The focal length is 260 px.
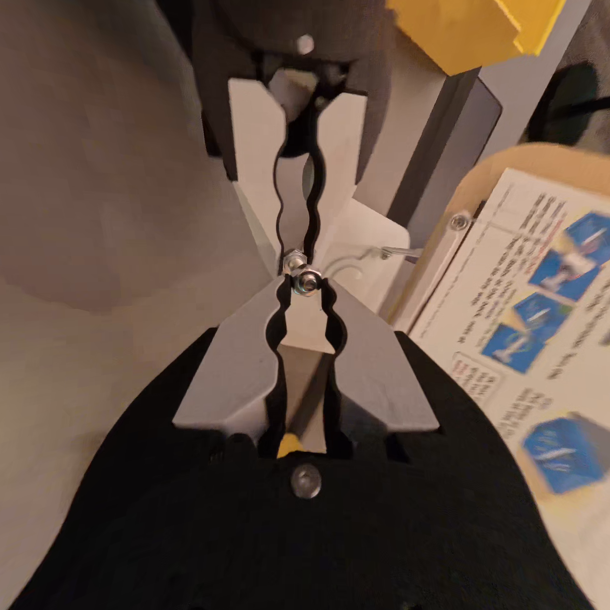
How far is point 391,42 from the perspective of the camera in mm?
120

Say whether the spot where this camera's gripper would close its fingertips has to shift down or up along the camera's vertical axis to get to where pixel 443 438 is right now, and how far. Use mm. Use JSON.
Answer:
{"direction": "down", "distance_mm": 46}

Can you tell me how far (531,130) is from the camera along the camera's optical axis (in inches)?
51.28

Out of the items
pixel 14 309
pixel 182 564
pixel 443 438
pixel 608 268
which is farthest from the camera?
pixel 14 309

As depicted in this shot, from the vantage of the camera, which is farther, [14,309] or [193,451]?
[14,309]

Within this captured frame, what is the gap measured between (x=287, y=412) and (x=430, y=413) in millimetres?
416

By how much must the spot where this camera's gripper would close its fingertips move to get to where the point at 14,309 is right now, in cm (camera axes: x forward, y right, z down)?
(10.0, -28.7, 1.9)

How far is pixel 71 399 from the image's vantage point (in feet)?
0.993

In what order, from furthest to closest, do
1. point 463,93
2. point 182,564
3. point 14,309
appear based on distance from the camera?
point 463,93, point 14,309, point 182,564

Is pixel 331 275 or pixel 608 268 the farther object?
pixel 331 275

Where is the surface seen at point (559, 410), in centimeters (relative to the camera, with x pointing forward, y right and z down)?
(19.8, 19.6, 8.2)

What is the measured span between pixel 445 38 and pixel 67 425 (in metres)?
0.621

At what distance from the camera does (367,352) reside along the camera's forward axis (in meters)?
0.085

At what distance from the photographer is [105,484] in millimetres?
52

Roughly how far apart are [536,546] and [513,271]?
209mm

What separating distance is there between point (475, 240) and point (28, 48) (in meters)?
0.382

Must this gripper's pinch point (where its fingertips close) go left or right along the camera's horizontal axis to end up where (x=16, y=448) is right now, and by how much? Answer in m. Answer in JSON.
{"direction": "left", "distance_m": 0.337}

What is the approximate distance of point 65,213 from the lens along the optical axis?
0.241 metres

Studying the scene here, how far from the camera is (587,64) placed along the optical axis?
1184 mm

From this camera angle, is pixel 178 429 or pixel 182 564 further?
pixel 178 429

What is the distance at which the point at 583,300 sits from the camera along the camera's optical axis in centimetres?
18.8

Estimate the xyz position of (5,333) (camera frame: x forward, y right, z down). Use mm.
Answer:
(257, -300, 29)

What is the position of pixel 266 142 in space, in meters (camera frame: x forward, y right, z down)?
(0.125, -0.019, -0.080)

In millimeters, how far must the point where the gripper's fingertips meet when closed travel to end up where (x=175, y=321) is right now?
232

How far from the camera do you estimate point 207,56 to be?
106 millimetres

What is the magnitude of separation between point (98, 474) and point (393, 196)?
1.333 feet

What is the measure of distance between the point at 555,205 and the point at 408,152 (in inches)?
8.53
